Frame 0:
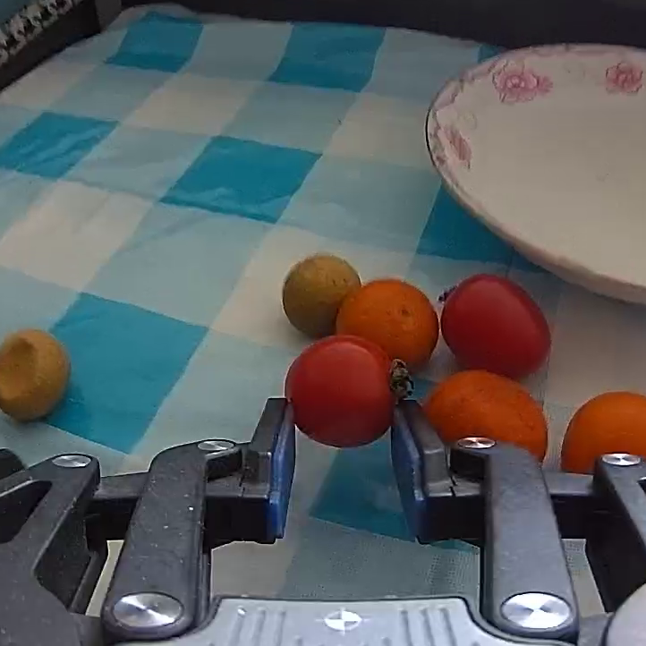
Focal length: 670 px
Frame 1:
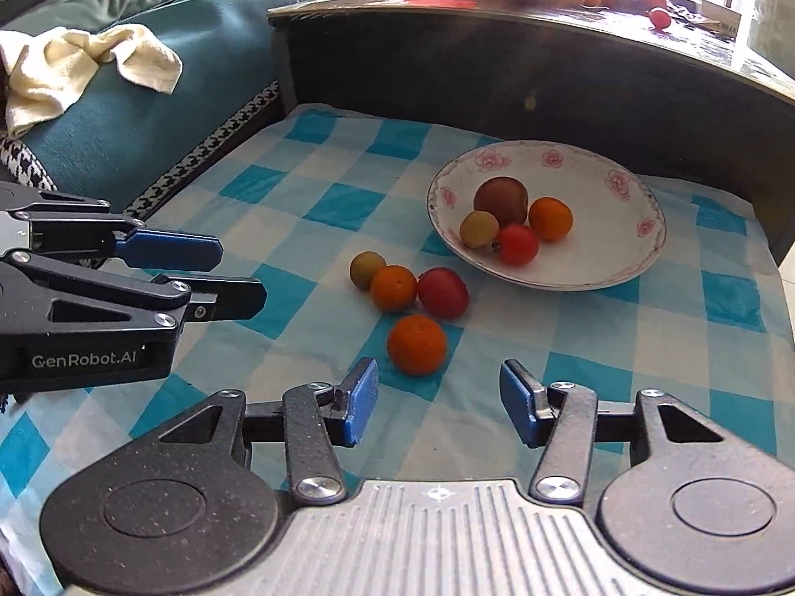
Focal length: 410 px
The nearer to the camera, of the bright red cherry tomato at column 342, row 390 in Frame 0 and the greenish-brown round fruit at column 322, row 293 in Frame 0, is the bright red cherry tomato.
